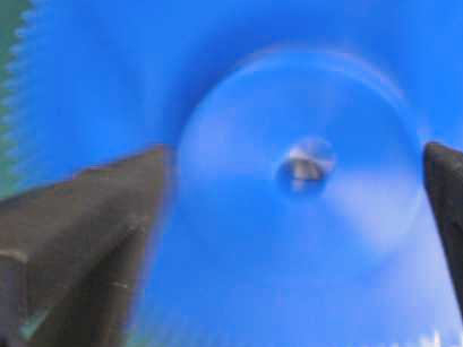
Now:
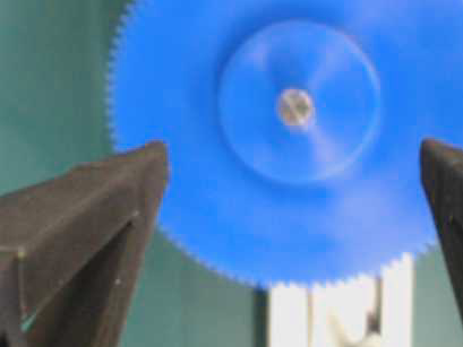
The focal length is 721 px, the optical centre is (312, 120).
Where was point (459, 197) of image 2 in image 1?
on the gripper
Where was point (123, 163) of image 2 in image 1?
on the gripper
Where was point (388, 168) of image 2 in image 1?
hidden
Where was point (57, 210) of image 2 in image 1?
on the gripper
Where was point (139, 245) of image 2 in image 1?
on the gripper
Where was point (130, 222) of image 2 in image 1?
on the gripper
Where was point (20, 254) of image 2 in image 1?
on the gripper
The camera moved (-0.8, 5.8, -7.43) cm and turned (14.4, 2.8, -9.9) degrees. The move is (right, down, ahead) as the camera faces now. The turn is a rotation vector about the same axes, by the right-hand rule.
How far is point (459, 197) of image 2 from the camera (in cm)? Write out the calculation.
In image 1: it moves with the camera, so can't triangulate
Estimated depth ≈ 13.0 cm
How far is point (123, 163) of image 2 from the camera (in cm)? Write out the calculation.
In image 1: it moves with the camera, so can't triangulate
Estimated depth ≈ 14.3 cm
